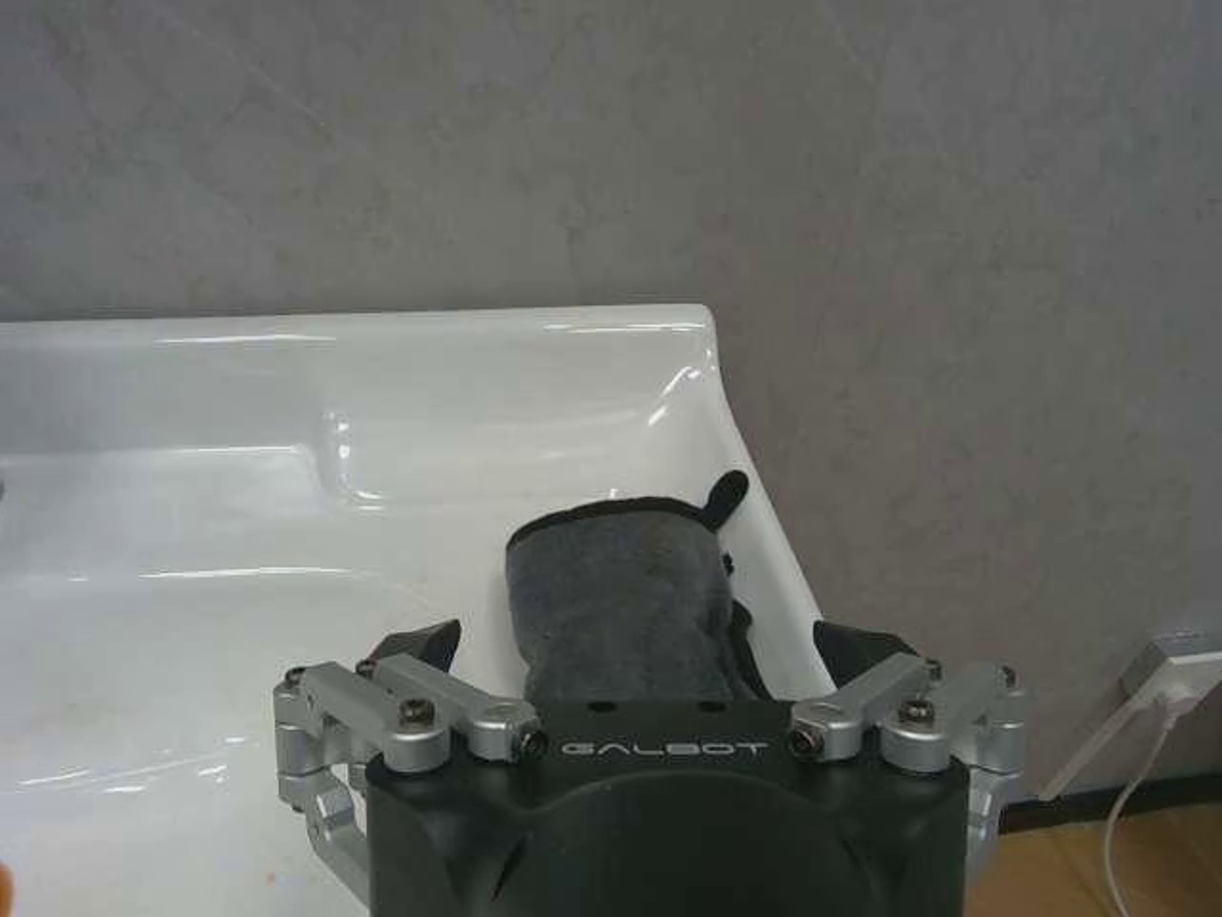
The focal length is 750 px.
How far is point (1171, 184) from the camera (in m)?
0.45
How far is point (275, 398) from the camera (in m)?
0.40
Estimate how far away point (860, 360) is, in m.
0.49
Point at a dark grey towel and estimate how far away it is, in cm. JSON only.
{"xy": [621, 614], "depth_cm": 27.6}
